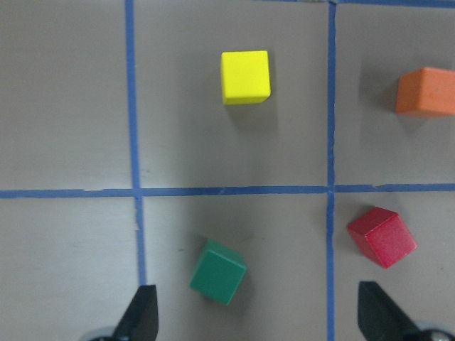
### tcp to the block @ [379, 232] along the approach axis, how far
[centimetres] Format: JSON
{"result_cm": 21.7}

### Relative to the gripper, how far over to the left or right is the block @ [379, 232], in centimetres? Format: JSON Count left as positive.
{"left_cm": -15.9}

